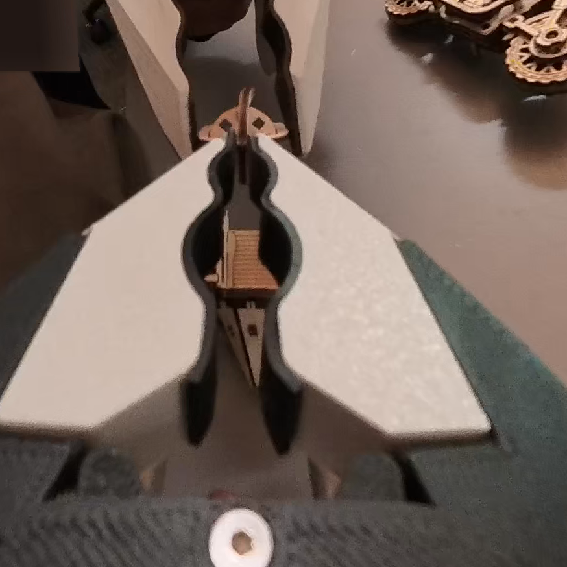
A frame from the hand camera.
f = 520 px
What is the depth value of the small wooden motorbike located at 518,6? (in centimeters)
Roughly 21.2 centimeters from the viewpoint.
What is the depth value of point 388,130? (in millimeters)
About 247 millimeters.
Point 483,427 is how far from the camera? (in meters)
0.071 meters.
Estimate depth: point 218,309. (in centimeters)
21.3 centimeters from the camera.
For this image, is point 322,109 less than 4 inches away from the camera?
No
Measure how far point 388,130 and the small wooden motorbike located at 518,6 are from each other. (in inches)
Around 3.0 inches.
